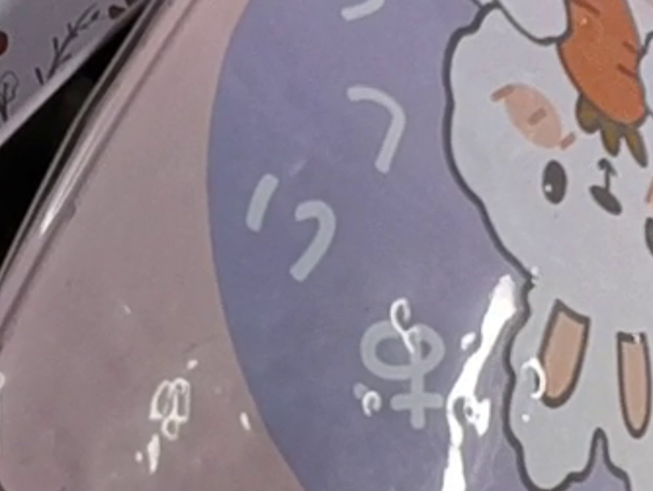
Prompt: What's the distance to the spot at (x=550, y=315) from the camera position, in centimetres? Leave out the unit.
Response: 11.8

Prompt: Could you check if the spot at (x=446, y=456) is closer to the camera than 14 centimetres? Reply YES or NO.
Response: YES

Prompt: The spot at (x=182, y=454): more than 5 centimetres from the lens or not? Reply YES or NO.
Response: YES

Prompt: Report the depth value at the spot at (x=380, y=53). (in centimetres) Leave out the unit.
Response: 11.7

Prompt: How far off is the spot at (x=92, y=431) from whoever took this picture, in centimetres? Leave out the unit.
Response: 7.7

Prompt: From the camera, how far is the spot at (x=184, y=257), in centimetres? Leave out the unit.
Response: 9.1

